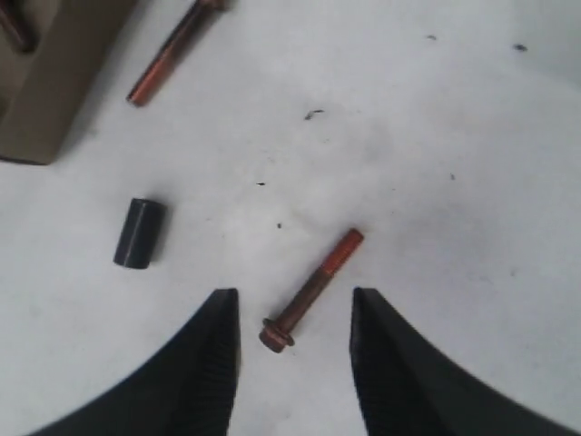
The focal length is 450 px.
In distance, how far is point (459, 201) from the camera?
231 millimetres

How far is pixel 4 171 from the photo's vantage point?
23.2 cm

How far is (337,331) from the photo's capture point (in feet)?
0.766

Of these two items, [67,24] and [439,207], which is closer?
[67,24]

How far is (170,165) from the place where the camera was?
231 millimetres

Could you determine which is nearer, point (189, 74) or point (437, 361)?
point (437, 361)

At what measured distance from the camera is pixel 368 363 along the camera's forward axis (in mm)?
99

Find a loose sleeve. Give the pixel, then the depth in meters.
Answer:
(139, 232), 0.219 meters

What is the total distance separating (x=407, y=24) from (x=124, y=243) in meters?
0.178

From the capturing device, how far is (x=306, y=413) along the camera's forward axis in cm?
23.5

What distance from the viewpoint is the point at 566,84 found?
22.8 centimetres

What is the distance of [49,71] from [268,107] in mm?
98

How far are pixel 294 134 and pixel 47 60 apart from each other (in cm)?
11.3

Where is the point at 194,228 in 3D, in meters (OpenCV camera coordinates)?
(-0.050, 0.015, 0.232)

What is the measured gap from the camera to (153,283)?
9.19 inches

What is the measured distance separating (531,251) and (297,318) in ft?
0.408

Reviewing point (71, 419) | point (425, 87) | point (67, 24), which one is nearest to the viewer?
point (71, 419)

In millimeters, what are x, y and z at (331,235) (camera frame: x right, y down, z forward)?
(21, 19, 232)
